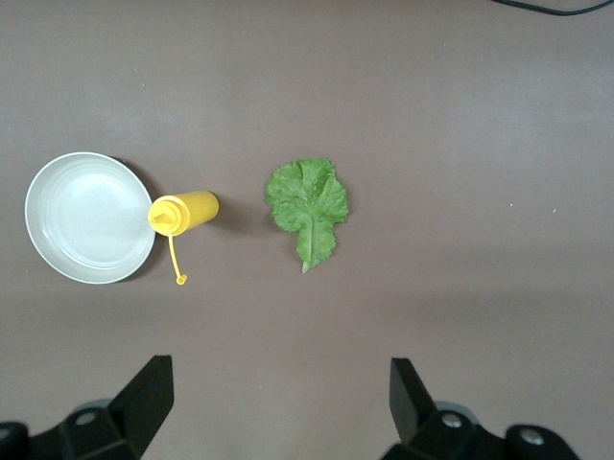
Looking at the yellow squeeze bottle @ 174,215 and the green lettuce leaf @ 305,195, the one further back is the green lettuce leaf.
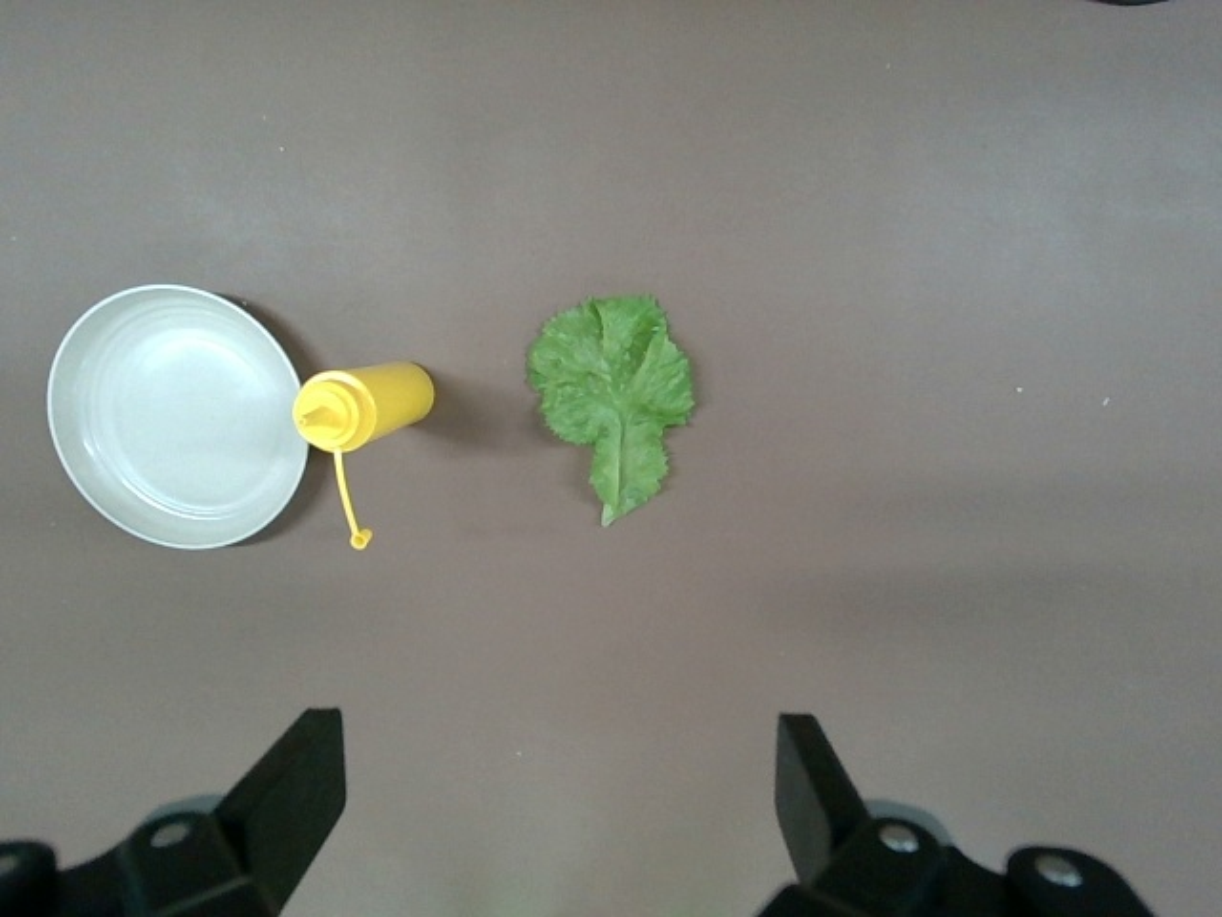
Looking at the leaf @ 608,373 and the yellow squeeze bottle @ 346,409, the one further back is the leaf.
